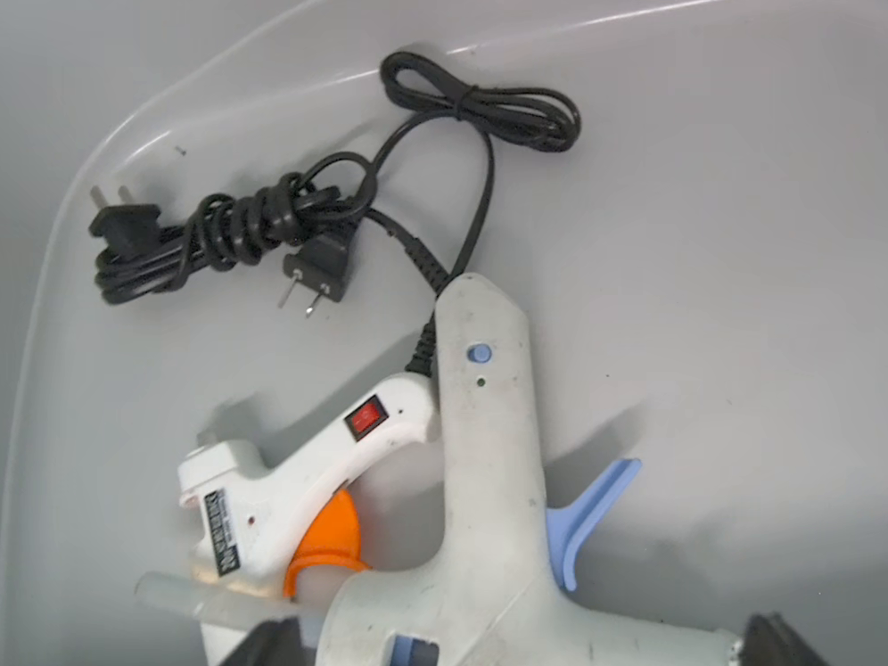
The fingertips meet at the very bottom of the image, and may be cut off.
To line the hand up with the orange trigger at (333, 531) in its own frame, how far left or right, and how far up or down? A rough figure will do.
It's 3 inches to the left and 3 inches down in the gripper's frame.
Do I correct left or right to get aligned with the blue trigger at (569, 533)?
Right, no doubt.
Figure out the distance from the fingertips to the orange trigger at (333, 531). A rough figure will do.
About 6 inches.
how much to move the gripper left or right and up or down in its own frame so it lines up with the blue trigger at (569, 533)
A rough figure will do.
To center the blue trigger at (569, 533) on the tool axis, the gripper moves 1 inch to the right and 3 inches down.
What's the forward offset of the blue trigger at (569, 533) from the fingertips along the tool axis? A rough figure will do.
It's 3 inches.
